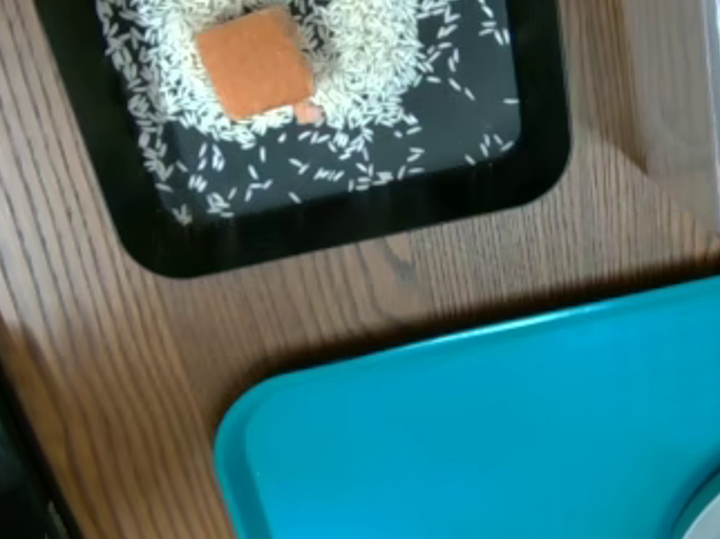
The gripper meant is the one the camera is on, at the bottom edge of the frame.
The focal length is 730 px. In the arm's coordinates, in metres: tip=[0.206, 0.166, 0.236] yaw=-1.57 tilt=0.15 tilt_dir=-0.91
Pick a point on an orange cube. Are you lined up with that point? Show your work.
Orange cube: pixel (258, 68)
Going straight down, the gripper lands at: (321, 140)
Offset right in the image ≈ -0.024 m
Offset up in the image ≈ 0.034 m
Image right, in the arm's axes = (cos(yaw), sin(yaw)) = (cos(-1.57), sin(-1.57)) = (0.001, -1.000)
Image up, in the arm's axes = (-sin(yaw), cos(yaw)) = (1.000, 0.001)
Move = offset right · image right + offset up · image up = -0.024 · (0.001, -1.000) + 0.034 · (1.000, 0.001) = (0.034, 0.024) m
New position = tip + move = (0.206, 0.166) + (0.034, 0.024) = (0.240, 0.190) m
Length of the move = √(0.034² + 0.024²) = 0.042 m
Lined up (within 0.02 m)? 0.042 ≥ 0.02, so no
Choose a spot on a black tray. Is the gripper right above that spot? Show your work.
Black tray: pixel (218, 244)
Going straight down, the gripper lands at: (321, 140)
Offset right in the image ≈ -0.047 m
Offset up in the image ≈ -0.045 m
Image right, in the arm's axes = (cos(yaw), sin(yaw)) = (cos(-1.57), sin(-1.57)) = (0.001, -1.000)
Image up, in the arm's axes = (-sin(yaw), cos(yaw)) = (1.000, 0.001)
Move = offset right · image right + offset up · image up = -0.047 · (0.001, -1.000) + (-0.045) · (1.000, 0.001) = (-0.045, 0.047) m
New position = tip + move = (0.206, 0.166) + (-0.045, 0.047) = (0.161, 0.213) m
Length of the move = √((-0.045)² + 0.047²) = 0.065 m
Lined up (within 0.02 m)? 0.065 ≥ 0.02, so no
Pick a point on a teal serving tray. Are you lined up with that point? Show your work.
Teal serving tray: pixel (461, 473)
Going straight down, the gripper lands at: (321, 140)
Offset right in the image ≈ 0.072 m
Offset up in the image ≈ -0.182 m
Image right, in the arm's axes = (cos(yaw), sin(yaw)) = (cos(-1.57), sin(-1.57)) = (0.001, -1.000)
Image up, in the arm's axes = (-sin(yaw), cos(yaw)) = (1.000, 0.001)
Move = offset right · image right + offset up · image up = 0.072 · (0.001, -1.000) + (-0.182) · (1.000, 0.001) = (-0.182, -0.072) m
New position = tip + move = (0.206, 0.166) + (-0.182, -0.072) = (0.024, 0.094) m
Length of the move = √((-0.182)² + (-0.072)²) = 0.196 m
Lined up (within 0.02 m)? 0.196 ≥ 0.02, so no
